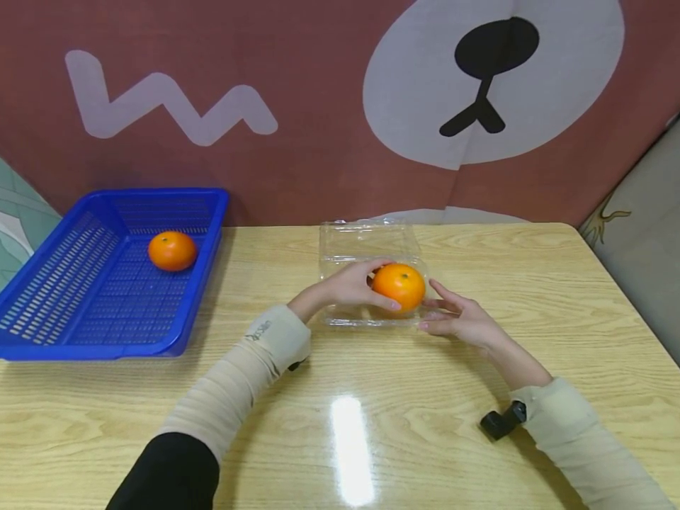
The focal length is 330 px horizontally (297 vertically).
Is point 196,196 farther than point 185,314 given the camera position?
Yes

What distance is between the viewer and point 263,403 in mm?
442

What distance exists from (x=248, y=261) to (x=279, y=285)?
8.8 centimetres

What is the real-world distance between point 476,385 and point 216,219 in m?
0.47

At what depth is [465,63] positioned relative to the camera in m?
0.43

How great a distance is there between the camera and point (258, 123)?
0.49 metres

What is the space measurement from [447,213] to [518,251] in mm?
149

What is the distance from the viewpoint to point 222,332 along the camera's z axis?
20.39 inches

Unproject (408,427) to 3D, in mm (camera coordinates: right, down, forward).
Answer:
(84, 238, 417)

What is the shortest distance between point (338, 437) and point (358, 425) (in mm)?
30

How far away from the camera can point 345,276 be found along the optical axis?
449 millimetres

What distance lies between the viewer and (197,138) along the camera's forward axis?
50.6 cm

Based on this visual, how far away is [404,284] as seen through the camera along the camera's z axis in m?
0.46

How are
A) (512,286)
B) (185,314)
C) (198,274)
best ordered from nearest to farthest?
(185,314) < (198,274) < (512,286)

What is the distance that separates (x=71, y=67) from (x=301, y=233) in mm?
429

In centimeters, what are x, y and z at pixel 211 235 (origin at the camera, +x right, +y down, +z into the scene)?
(-20.3, -3.4, 52.2)

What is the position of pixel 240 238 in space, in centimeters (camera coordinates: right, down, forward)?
(-20.0, -3.8, 66.4)

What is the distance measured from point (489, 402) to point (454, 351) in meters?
0.08

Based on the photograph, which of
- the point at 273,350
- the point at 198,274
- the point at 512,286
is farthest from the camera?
the point at 512,286

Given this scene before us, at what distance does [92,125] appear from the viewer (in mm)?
498

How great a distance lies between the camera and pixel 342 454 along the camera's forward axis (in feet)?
1.30

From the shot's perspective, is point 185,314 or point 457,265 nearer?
point 185,314

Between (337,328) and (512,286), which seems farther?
(512,286)
